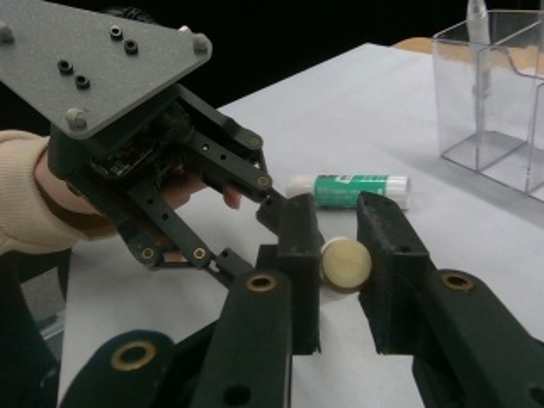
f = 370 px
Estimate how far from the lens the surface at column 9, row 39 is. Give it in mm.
I'd say 140 mm.

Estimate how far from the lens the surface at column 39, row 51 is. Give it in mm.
I'd say 142 mm.

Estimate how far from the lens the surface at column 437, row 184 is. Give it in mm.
I'd say 279 mm.

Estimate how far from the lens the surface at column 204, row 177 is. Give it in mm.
I'd say 224 mm.

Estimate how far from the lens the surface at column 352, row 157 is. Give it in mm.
I'd say 350 mm.

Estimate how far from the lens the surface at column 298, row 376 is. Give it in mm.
I'd say 195 mm.

